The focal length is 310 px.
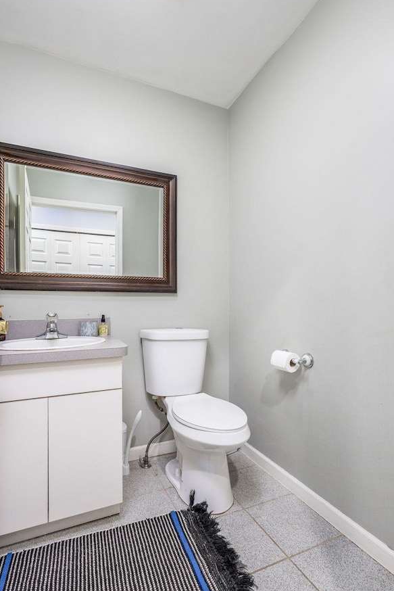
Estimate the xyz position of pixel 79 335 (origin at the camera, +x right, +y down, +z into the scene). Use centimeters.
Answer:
(-67, 23, 178)

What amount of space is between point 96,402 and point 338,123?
165 centimetres

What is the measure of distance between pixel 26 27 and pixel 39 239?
3.54ft

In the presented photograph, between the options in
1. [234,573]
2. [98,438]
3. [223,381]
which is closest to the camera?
[234,573]

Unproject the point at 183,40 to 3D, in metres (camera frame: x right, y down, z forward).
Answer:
(-0.08, -1.40, 1.77)

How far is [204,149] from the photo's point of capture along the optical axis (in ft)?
7.35

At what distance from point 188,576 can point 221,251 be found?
1788mm

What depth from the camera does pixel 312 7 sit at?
1.59 m

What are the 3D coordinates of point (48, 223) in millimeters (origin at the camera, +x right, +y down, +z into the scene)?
(-841, -406, 1776)

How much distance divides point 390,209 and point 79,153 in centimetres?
165

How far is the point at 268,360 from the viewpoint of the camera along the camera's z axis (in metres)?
1.87

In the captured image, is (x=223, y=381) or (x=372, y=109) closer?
(x=372, y=109)

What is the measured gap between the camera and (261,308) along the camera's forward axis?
195 centimetres

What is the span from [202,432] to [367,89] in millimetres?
1599

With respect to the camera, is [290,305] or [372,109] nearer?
[372,109]

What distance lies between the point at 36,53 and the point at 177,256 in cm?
138

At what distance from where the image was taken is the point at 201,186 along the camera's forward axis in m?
2.23

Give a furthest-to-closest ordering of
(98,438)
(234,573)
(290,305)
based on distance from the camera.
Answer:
(290,305) > (98,438) > (234,573)

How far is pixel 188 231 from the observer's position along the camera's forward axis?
217 centimetres

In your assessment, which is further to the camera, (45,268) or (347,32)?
(45,268)

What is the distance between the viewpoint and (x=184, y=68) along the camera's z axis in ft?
6.44

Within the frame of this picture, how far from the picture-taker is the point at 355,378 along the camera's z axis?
134 cm

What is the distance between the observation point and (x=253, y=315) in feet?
6.63
